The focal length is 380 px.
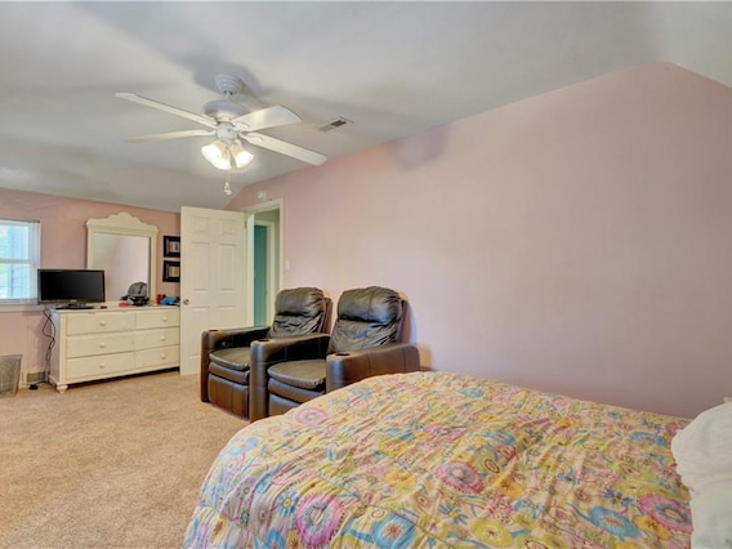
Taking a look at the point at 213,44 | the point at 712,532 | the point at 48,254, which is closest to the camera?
the point at 712,532

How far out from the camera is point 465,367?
2922 mm

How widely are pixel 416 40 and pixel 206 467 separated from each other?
8.80ft

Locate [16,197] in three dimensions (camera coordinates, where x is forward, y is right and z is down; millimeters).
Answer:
(3902, -3664, -802)

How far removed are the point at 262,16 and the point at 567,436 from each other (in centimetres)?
212

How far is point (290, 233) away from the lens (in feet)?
14.1

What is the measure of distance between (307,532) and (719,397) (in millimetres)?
2202

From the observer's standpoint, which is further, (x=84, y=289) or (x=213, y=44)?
(x=84, y=289)

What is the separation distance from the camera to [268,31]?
5.97ft

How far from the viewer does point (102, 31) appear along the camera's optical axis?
1797 mm

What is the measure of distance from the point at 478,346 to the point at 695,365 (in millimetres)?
1190

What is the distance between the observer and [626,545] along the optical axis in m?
0.81

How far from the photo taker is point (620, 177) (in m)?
2.26

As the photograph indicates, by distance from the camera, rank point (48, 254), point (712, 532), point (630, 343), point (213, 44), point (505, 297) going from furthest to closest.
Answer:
1. point (48, 254)
2. point (505, 297)
3. point (630, 343)
4. point (213, 44)
5. point (712, 532)

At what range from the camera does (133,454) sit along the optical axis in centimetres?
247

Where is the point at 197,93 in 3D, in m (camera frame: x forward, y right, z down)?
(2.40, -1.07, -1.15)

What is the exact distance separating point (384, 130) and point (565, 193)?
1459mm

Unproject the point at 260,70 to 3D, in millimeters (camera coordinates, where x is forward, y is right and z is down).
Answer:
(2156, -598, -1157)

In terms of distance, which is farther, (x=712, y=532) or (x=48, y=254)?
(x=48, y=254)

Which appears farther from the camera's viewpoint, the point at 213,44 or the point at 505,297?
the point at 505,297

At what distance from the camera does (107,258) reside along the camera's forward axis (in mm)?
4494

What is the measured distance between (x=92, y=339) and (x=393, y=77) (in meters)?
3.96

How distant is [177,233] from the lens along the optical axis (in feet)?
16.8
